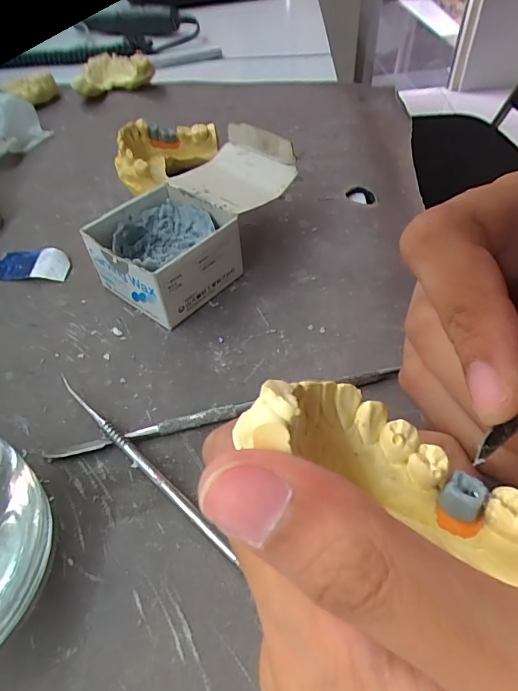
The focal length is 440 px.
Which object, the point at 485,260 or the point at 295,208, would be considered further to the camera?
the point at 295,208

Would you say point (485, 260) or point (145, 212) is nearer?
point (485, 260)

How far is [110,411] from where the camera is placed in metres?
0.181

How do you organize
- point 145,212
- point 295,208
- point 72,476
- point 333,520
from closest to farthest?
point 333,520 < point 72,476 < point 145,212 < point 295,208

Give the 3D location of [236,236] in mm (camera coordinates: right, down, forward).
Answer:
(-11, -53, 213)

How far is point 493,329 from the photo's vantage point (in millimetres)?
89

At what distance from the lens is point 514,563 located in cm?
7.9

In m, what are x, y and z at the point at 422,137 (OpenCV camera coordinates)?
(0.436, -0.553, 1.161)

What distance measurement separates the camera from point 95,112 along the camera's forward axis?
37.7 centimetres

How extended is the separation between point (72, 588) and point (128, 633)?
0.078 ft

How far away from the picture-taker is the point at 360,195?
0.280 m

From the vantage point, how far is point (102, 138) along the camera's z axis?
0.340 metres

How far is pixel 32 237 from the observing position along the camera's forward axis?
26.3cm

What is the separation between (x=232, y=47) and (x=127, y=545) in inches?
35.58

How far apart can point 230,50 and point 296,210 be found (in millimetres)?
733

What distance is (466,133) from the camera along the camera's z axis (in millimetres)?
1179

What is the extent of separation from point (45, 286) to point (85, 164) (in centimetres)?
12.9

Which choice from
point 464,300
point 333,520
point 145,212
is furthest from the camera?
point 145,212

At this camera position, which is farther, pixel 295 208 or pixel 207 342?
pixel 295 208

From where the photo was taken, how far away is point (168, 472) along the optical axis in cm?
16.3

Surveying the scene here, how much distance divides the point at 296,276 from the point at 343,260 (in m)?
0.029

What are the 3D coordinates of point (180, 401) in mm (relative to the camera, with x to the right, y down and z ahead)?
(-33, 24, 182)

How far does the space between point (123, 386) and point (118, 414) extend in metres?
0.014
